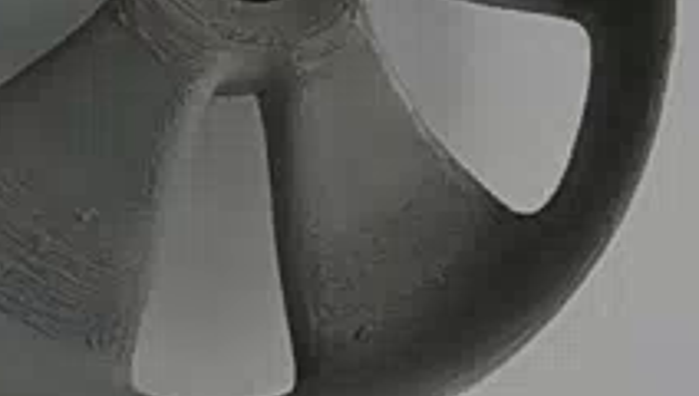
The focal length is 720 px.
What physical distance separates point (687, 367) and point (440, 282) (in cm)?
17.5

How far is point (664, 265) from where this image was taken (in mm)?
338

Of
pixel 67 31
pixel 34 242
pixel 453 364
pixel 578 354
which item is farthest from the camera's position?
pixel 578 354

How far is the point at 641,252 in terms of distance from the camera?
336mm

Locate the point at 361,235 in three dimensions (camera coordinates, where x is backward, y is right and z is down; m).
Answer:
(-0.219, 0.003, 0.012)

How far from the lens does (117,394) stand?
0.585 feet

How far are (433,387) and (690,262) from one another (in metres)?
0.194

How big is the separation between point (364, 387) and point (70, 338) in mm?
83

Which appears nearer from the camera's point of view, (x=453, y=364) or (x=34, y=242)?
(x=34, y=242)

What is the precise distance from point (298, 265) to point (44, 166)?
0.079 m

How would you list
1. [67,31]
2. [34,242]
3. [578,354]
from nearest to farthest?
[34,242]
[67,31]
[578,354]

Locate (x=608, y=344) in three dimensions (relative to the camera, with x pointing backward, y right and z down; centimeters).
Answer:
(-32.7, 11.4, 6.6)

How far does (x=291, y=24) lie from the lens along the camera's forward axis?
7.48 inches

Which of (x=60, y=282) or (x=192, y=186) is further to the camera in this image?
(x=192, y=186)

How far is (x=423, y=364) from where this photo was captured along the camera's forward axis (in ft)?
0.684

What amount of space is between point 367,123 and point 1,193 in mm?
103

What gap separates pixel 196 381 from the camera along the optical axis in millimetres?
281

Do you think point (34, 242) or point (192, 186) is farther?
point (192, 186)

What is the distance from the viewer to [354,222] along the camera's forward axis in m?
0.217

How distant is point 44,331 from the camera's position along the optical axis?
0.177m

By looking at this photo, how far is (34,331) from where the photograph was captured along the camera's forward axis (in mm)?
176

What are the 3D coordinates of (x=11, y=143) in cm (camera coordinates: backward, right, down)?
(-18.1, -9.0, -1.5)

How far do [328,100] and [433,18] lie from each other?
0.137m
